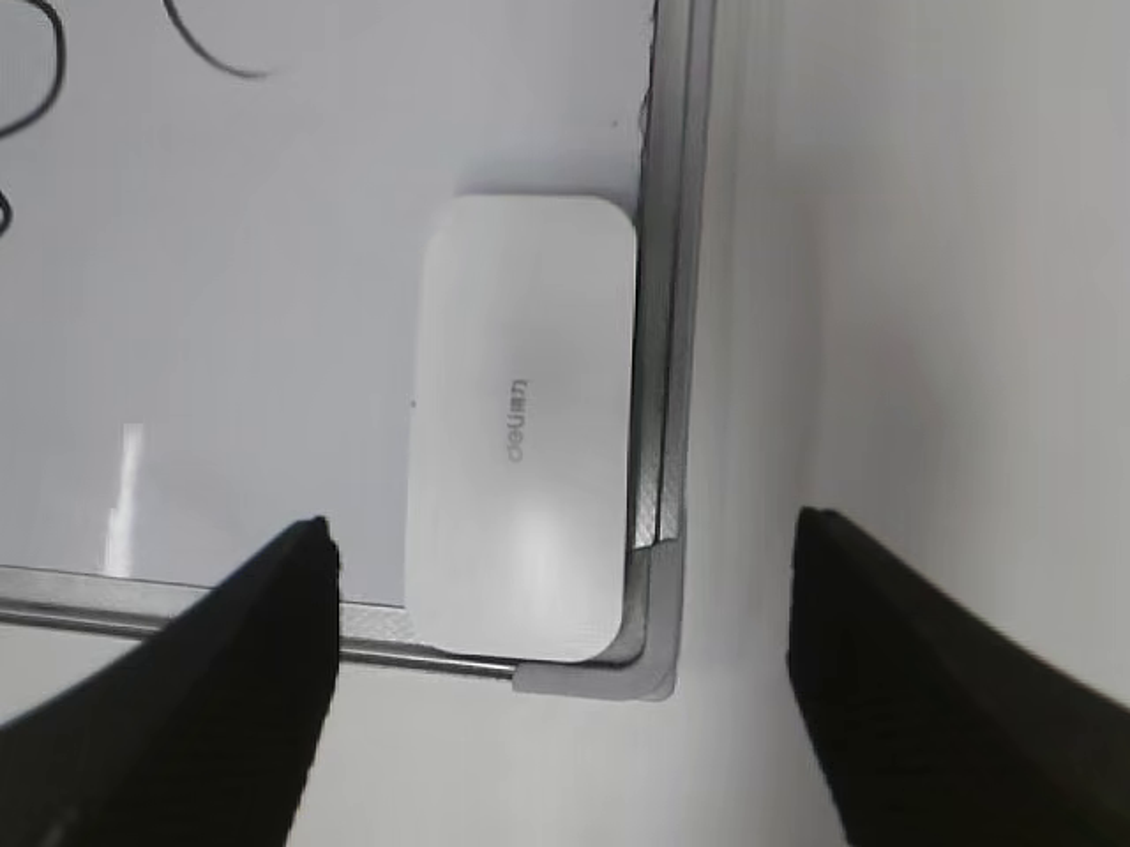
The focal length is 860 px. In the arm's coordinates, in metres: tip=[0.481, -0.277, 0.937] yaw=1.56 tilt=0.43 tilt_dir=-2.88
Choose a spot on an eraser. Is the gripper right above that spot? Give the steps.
Eraser: at (519, 424)
Going straight down, the gripper lands at: (604, 477)
Gap right in the image ≈ -0.023 m
Gap up in the image ≈ 0.015 m
Image right, in the arm's axes = (cos(yaw), sin(yaw)) = (cos(1.56), sin(1.56)) = (0.011, 1.000)
Image up, in the arm's axes = (-sin(yaw), cos(yaw)) = (-1.000, 0.011)
Move = gap right × image right + gap up × image up = -0.023 × (0.011, 1.000) + 0.015 × (-1.000, 0.011) = (-0.015, -0.023) m
Goal = tip + move = (0.481, -0.277) + (-0.015, -0.023) = (0.466, -0.300) m
Length of the move = √((-0.015)² + (-0.023)²) = 0.027 m
Lined up (within 0.02 m)? 0.027 ≥ 0.02, so no
